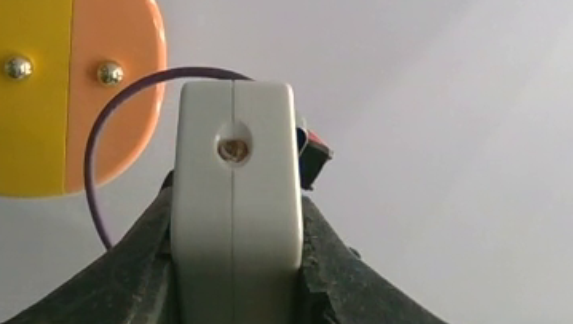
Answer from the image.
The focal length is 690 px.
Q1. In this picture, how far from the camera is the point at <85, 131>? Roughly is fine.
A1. It's 0.58 m away.

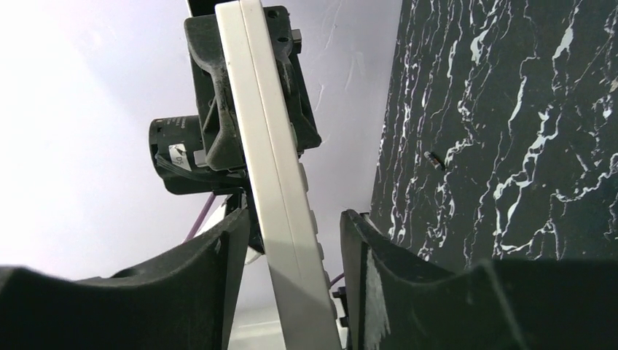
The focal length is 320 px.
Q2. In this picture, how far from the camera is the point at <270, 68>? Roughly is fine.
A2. It's 0.12 m away.

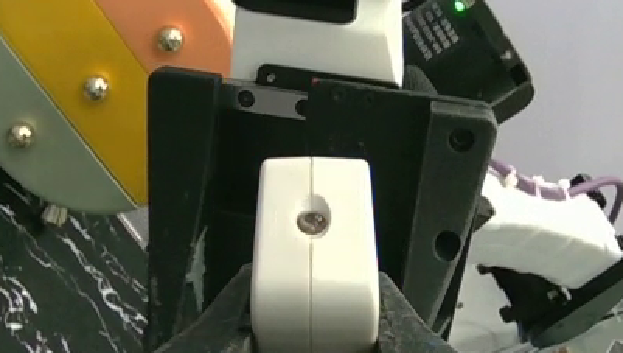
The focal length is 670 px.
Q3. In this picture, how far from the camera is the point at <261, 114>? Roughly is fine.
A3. It's 0.21 m away.

